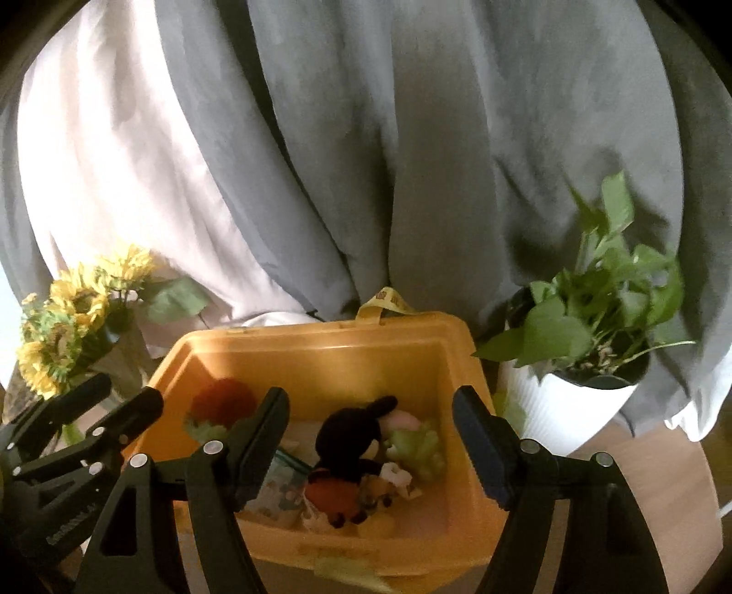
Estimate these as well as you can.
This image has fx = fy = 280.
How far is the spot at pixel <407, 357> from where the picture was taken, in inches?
Roughly 9.5 inches.
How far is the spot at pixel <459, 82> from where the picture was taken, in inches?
Roughly 5.7 inches.
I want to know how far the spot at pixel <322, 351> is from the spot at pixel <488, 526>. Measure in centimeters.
Roughly 19.0 centimeters.
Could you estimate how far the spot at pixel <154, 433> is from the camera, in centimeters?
Roughly 17.9 centimeters.
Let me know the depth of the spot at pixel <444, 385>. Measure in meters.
Roughly 0.229 meters.
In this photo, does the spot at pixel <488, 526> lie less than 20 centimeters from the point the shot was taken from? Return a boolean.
True
